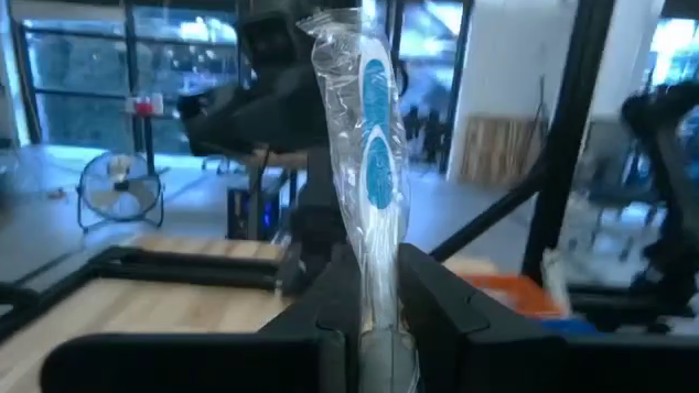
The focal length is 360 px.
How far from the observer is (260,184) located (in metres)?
2.017

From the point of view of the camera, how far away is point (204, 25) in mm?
3980

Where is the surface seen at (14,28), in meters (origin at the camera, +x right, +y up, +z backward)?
(-3.745, 1.888, -4.004)

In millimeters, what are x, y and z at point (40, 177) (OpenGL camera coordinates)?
(-3104, 188, -3559)

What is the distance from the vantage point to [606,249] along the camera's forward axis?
2.991m

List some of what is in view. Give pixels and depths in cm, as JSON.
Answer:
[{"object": "toothbrush", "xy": [370, 142], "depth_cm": 12.9}]

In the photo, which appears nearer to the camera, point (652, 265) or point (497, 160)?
point (652, 265)

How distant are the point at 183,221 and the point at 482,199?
322.3cm

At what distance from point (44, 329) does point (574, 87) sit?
773 mm

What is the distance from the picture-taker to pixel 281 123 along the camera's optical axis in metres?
0.238

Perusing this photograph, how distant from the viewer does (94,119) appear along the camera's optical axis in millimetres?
4230

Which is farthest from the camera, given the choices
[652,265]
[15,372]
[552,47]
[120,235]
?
[552,47]

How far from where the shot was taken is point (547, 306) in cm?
50.4

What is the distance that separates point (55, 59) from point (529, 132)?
5623 mm

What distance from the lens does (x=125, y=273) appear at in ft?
1.921

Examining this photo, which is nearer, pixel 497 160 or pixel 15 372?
pixel 15 372

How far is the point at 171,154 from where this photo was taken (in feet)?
13.452

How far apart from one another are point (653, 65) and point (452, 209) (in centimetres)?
245.4
